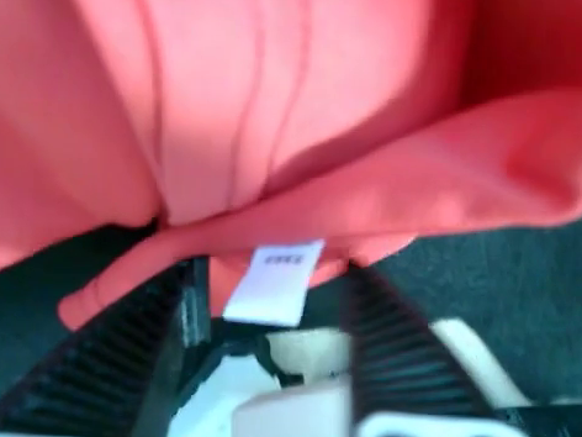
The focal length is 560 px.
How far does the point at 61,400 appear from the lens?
82 mm

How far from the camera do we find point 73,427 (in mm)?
79

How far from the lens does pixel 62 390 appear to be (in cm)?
8.4

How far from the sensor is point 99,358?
0.297 ft

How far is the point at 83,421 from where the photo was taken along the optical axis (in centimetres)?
8.1

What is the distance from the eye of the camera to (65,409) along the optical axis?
8.1 cm

